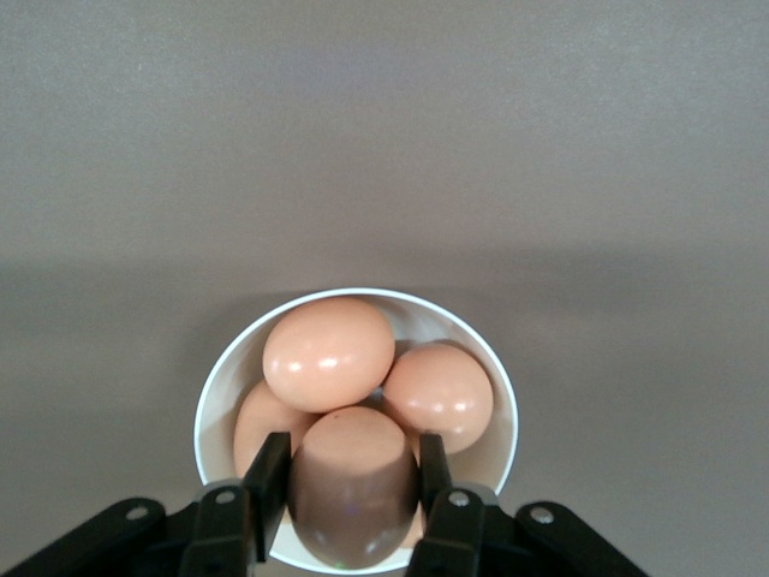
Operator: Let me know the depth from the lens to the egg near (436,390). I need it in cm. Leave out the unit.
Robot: 16.3
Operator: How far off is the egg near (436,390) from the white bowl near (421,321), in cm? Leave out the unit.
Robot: 3.5
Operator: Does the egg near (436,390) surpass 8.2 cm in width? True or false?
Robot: false
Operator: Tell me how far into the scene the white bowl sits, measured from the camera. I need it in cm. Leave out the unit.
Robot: 19.0
